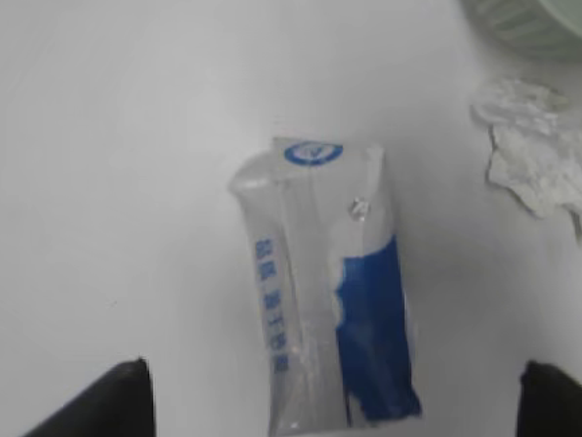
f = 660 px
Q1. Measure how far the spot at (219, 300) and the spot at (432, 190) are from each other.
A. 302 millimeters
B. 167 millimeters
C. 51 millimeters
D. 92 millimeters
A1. D

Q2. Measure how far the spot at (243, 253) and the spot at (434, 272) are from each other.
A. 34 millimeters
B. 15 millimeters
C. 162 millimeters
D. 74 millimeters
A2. D

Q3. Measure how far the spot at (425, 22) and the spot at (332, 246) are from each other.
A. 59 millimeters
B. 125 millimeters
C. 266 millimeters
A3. B

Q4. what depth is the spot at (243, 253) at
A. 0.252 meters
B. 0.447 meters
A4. A

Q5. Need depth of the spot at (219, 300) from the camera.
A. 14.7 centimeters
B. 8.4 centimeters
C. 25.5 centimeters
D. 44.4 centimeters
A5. C

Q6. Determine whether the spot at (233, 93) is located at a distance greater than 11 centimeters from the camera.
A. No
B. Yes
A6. B

